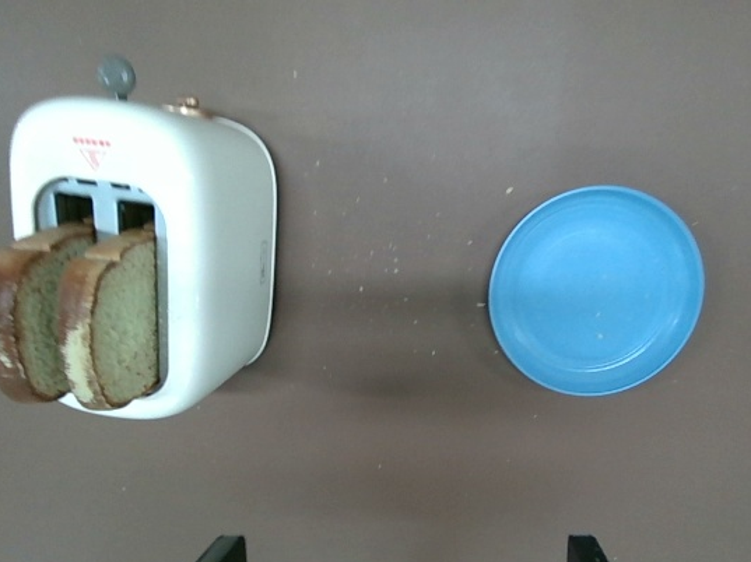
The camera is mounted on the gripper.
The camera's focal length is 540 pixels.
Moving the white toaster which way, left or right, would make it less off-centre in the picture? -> right
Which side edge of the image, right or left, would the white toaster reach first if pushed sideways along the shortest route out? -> left
